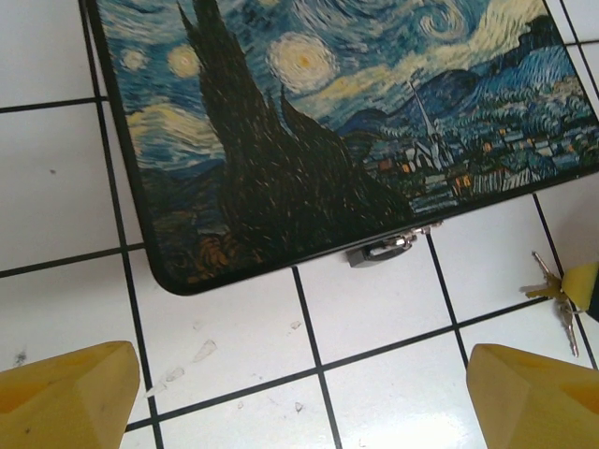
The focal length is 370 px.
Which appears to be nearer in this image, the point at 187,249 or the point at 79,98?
the point at 187,249

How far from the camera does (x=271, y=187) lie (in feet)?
0.521

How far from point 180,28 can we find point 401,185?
0.403 feet

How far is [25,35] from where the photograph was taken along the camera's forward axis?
0.776 ft

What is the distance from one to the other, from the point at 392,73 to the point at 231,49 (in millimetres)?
78

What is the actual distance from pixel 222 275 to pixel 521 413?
0.353ft

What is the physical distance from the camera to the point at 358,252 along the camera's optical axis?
227 millimetres

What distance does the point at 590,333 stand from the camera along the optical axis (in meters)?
0.273

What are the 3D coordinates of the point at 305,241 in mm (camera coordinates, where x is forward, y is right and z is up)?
(157, 3, -6)

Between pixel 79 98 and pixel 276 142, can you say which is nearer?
pixel 276 142

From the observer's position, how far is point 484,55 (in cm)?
19.5

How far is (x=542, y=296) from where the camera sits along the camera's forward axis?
10.69 inches

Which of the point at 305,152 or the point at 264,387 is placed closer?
the point at 305,152

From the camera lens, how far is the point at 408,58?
0.607 ft

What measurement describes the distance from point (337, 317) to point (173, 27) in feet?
0.607

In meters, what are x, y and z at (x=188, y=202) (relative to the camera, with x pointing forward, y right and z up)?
(0.151, -0.045, 0.010)

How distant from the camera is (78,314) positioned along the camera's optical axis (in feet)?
0.694
